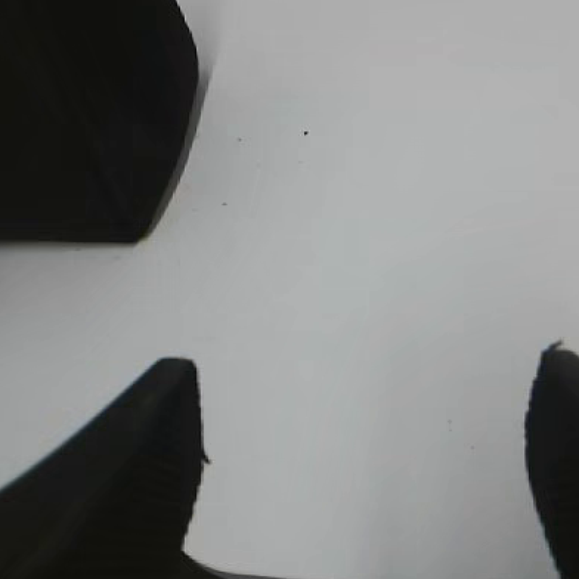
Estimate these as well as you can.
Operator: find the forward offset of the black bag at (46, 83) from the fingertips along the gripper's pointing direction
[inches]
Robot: About 9.6 inches, forward only.
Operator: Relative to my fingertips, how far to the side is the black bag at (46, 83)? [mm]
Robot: From here, 141 millimeters left.
